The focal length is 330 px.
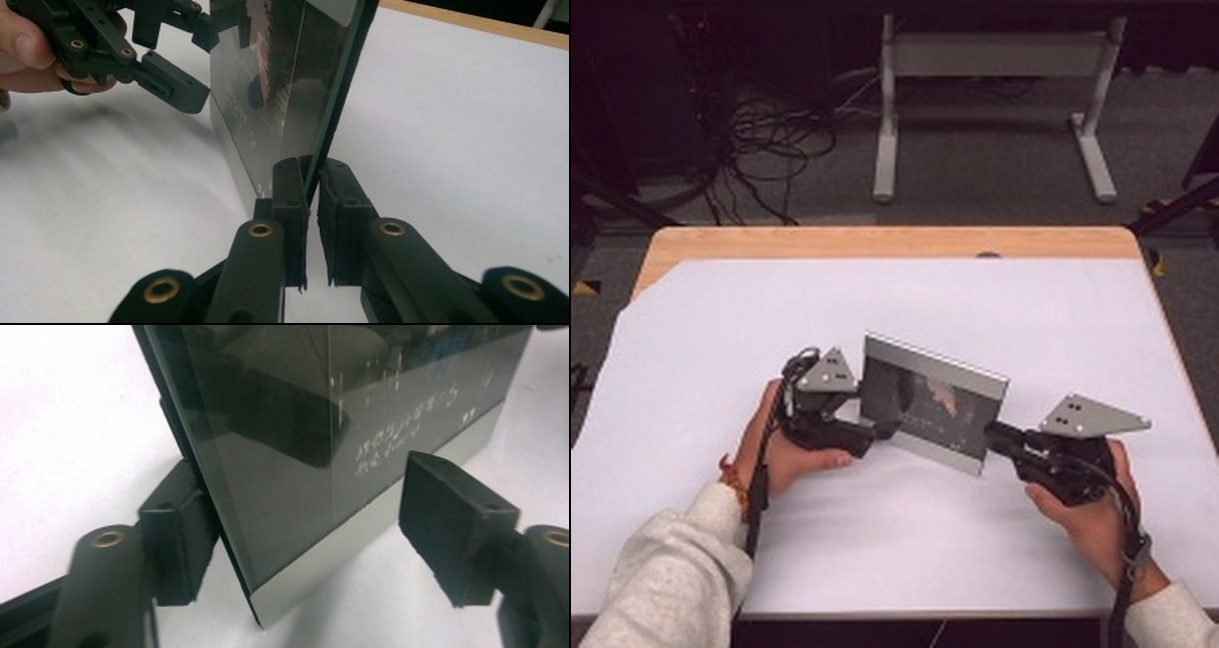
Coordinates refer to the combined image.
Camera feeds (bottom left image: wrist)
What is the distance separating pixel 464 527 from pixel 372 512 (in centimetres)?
5.3

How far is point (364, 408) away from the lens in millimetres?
91

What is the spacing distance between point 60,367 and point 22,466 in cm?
7.9

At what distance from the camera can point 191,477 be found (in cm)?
8.3

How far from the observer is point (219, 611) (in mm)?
131

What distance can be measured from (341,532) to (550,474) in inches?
5.46

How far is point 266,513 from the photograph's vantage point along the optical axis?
0.281 feet

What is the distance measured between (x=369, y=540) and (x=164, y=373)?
116 mm

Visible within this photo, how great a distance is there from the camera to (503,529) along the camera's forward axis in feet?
0.232

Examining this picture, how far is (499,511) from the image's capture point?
70 mm

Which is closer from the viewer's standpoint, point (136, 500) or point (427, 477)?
point (427, 477)

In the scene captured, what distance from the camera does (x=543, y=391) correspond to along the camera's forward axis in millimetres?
214

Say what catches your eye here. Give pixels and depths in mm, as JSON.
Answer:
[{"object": "panel", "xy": [334, 422], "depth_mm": 86}]

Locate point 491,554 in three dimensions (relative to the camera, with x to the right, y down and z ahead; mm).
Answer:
(46, 15, 72)

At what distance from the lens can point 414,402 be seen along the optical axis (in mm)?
105

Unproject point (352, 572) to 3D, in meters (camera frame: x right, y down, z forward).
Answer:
(0.029, 0.037, 0.141)

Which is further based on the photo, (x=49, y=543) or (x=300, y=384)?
(x=49, y=543)

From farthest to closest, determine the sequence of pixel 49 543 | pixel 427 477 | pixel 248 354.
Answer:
pixel 49 543 > pixel 427 477 > pixel 248 354
